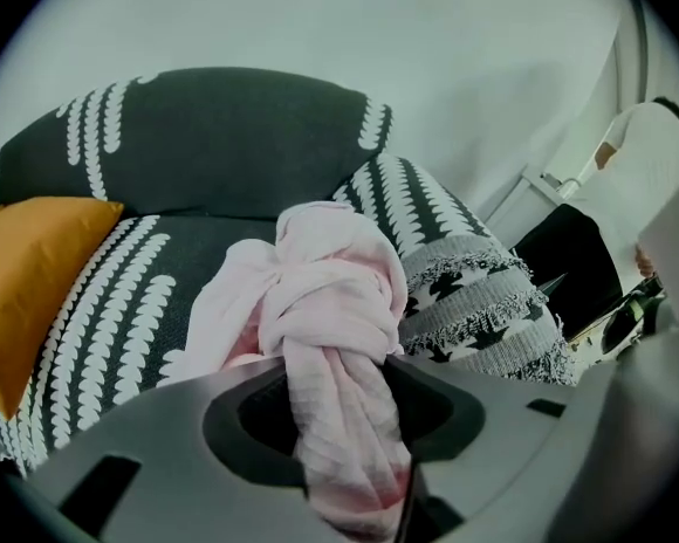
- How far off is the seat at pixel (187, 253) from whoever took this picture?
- That's 9.8 inches.
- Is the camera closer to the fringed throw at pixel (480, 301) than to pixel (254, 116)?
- Yes.
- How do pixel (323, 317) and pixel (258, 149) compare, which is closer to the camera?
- Looks like pixel (323, 317).
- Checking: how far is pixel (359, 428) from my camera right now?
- Roughly 2.4 inches from the viewpoint.
